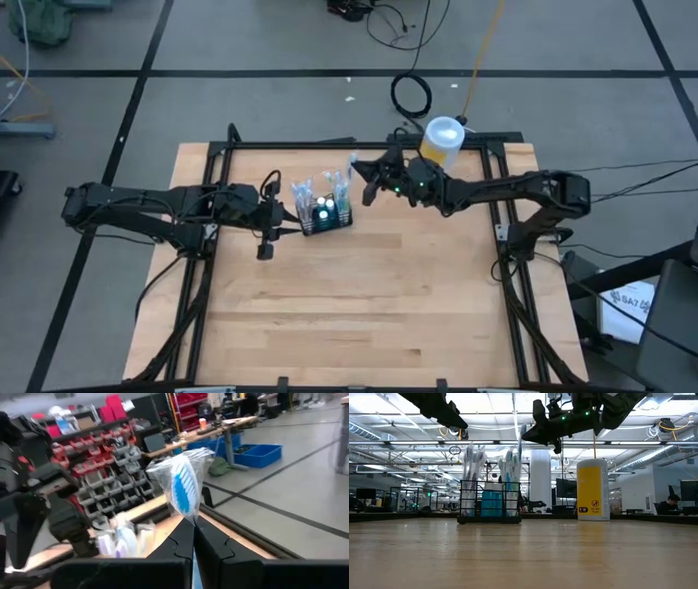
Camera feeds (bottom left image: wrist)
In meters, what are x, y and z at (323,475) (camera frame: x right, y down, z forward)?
(1.818, -0.200, 2.126)

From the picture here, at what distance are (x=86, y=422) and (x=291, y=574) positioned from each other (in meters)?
2.197

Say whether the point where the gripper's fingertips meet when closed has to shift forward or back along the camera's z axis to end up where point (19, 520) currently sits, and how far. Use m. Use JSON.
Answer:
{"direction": "forward", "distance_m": 0.086}

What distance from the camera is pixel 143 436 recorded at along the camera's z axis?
2053mm

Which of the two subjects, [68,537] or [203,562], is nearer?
[203,562]

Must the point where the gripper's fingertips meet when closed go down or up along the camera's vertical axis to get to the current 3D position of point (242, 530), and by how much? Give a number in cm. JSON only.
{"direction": "down", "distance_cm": 7.6}

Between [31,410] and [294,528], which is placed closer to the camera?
[294,528]

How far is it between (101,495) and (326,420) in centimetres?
497.6

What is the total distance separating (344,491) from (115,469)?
8.097 feet

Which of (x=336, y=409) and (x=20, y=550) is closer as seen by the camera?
(x=20, y=550)

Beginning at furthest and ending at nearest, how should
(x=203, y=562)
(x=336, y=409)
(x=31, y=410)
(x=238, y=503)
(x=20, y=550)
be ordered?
(x=336, y=409), (x=31, y=410), (x=238, y=503), (x=20, y=550), (x=203, y=562)

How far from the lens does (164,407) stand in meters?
4.758

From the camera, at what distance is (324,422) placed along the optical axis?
391.4 centimetres

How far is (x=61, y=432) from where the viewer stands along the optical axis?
1757 mm

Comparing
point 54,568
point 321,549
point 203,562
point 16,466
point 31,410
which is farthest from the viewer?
point 31,410

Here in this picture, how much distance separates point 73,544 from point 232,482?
2389 mm

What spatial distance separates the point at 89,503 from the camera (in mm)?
1943

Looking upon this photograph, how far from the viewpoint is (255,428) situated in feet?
17.668

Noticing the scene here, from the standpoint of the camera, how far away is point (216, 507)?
212.8 cm

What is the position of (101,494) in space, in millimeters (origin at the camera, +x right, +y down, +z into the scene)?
(-833, 38, 1999)

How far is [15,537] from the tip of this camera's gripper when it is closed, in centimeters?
19.7

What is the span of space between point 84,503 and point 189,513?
2080 millimetres

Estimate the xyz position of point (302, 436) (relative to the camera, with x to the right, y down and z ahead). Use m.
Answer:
(2.640, -1.154, 3.606)

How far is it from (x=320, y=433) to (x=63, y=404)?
5631 millimetres

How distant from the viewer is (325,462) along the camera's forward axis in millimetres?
2416

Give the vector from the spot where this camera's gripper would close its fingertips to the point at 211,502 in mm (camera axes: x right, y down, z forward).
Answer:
(118, 19, 526)

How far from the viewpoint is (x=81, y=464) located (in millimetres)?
1930
